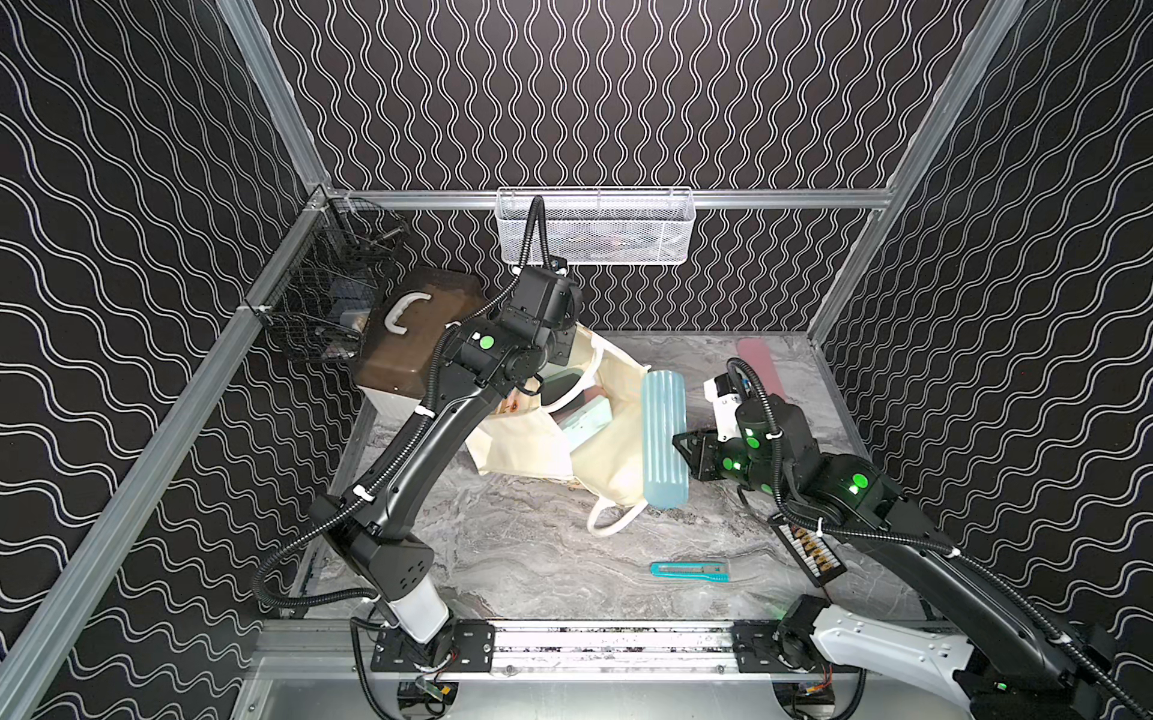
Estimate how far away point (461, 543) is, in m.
0.88
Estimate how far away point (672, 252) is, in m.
0.92
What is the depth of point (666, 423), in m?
0.71
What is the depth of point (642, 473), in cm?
73.1
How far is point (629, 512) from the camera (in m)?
0.88
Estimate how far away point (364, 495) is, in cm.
43.0
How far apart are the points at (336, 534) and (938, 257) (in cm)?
107.2
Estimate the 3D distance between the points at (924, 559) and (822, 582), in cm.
44.7
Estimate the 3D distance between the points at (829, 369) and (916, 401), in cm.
34.4
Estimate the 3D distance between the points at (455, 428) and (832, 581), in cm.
76.3
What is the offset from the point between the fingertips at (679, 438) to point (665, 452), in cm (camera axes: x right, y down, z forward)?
-2.1, 2.4, 0.8
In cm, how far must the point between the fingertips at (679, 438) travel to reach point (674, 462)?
3.8
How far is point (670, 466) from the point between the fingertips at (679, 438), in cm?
4.6
